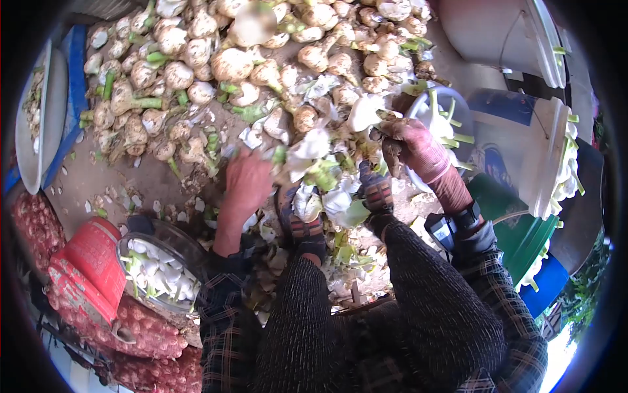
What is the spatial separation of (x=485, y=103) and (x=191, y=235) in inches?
31.23

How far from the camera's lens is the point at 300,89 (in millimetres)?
323

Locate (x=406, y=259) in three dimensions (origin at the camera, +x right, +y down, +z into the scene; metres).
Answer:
(0.127, 0.084, 0.240)

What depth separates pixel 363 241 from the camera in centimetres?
54.7

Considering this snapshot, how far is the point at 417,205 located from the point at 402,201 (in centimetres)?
6.3

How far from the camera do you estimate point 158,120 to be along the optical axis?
0.849 ft

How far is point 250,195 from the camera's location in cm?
27.5

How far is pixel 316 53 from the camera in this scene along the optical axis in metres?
0.263

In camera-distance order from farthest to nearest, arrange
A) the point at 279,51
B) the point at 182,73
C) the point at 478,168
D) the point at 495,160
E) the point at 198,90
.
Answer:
the point at 478,168 > the point at 495,160 > the point at 279,51 > the point at 198,90 > the point at 182,73

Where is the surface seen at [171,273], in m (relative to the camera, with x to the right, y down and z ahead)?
(-0.336, 0.181, 0.369)

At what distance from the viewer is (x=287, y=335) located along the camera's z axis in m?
0.163

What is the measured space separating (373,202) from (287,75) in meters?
0.298

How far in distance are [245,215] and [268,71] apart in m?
0.217

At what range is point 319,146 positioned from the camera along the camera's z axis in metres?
0.326

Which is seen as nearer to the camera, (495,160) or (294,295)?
(294,295)

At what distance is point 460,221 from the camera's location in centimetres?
25.0

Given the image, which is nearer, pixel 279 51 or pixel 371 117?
pixel 371 117

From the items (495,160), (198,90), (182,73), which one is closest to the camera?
(182,73)

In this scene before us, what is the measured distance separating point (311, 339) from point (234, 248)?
167 mm

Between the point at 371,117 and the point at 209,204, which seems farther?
the point at 209,204

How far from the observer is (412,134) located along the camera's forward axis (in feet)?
0.742

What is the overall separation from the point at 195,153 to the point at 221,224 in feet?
0.473

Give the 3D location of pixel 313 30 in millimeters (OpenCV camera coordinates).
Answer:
(3, -271, 244)
